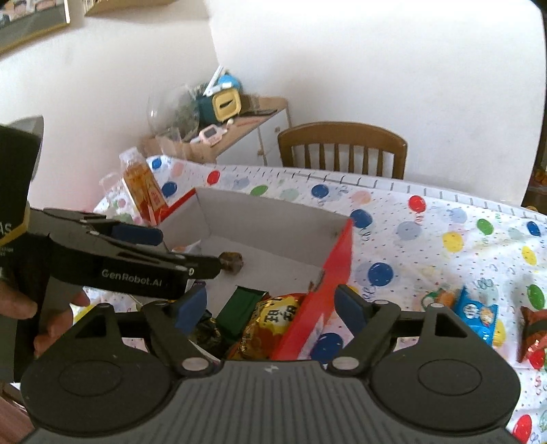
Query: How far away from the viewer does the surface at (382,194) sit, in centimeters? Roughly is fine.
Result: 48cm or so.
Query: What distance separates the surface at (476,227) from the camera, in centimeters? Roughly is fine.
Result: I'd say 36cm.
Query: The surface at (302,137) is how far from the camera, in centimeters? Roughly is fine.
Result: About 83cm.
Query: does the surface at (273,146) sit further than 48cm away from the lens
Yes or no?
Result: yes
